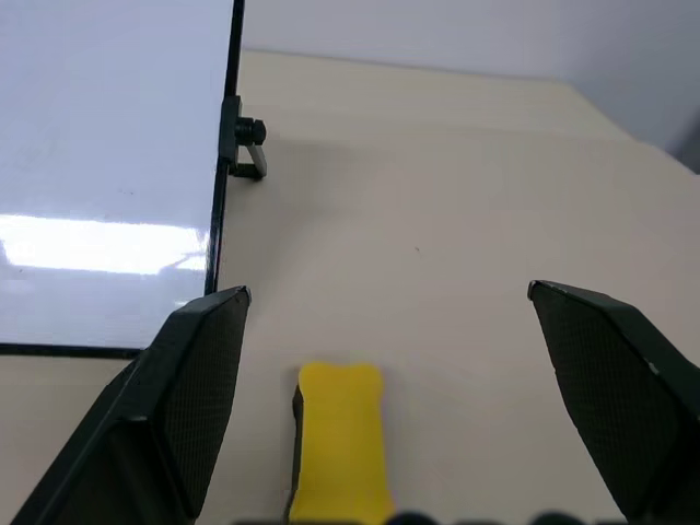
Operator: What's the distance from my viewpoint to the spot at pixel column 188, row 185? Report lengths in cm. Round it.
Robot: 22
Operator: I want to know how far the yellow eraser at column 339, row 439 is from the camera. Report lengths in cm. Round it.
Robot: 18
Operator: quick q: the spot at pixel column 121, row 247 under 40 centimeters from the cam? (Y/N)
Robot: Y
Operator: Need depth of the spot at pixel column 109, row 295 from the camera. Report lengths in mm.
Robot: 209
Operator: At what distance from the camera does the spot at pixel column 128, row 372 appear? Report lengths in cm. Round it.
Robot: 7
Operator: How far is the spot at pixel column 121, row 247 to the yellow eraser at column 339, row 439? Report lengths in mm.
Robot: 140
